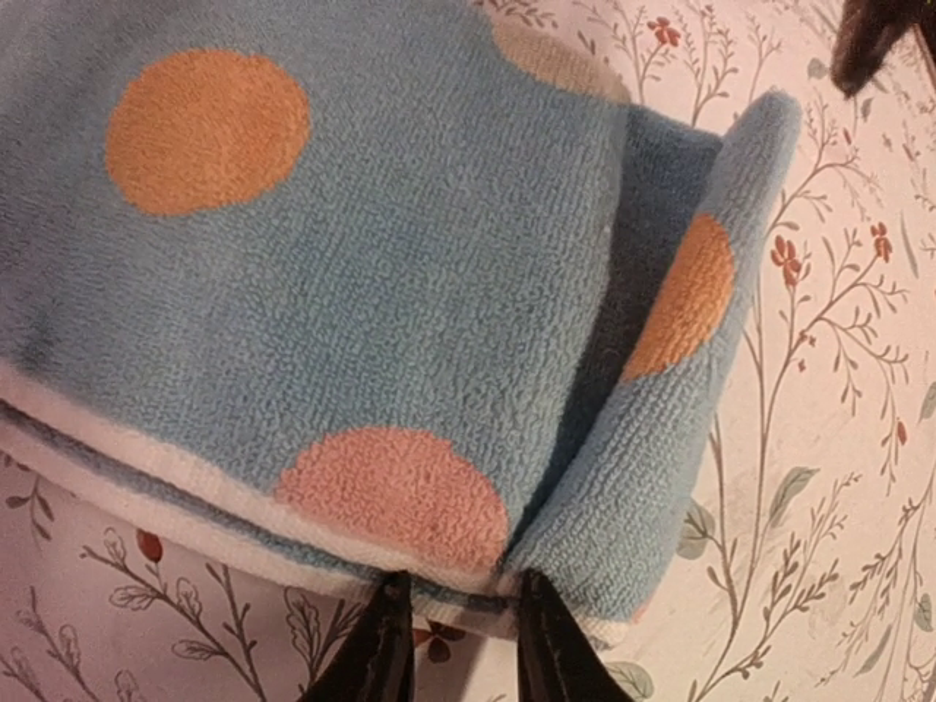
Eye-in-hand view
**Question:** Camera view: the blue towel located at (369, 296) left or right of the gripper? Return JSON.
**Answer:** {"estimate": "left"}

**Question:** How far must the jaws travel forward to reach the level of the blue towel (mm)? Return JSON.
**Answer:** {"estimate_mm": 23}

